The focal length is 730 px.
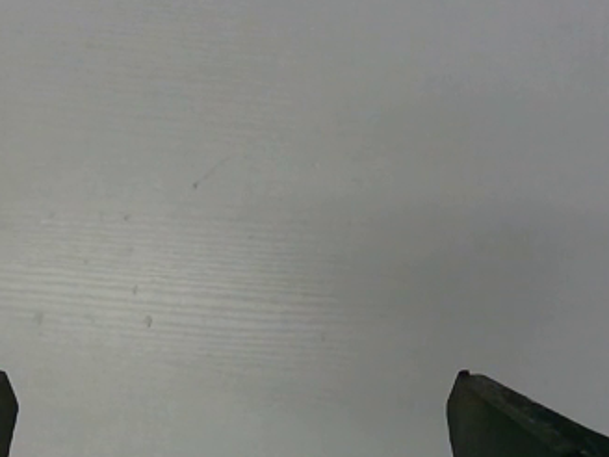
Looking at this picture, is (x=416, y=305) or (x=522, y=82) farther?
(x=522, y=82)

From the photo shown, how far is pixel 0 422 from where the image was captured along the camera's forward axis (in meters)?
0.135

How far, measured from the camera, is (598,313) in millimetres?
335

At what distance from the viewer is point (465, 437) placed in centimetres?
14.0

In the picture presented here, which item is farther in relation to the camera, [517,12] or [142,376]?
[517,12]

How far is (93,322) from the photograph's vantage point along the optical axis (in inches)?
13.03

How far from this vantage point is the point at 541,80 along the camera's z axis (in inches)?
14.11

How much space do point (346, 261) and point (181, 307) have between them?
0.258 ft

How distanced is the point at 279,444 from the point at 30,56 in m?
0.225

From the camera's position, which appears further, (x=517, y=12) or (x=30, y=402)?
(x=517, y=12)

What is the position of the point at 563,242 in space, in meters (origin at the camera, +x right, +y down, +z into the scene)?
(0.115, 0.007, 0.342)

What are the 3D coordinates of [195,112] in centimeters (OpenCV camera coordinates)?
(-5.3, -5.5, 35.4)

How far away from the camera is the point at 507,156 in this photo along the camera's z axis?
350 millimetres

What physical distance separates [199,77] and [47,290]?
0.126 m

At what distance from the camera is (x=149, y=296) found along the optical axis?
1.096ft

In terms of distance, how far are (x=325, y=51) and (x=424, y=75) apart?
4.8 centimetres

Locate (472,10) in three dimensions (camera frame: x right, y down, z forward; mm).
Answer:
(79, -103, 366)

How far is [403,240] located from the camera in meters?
0.341

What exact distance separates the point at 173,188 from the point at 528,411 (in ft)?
0.828

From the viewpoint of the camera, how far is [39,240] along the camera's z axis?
0.339 meters

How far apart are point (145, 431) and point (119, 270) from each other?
0.076 metres
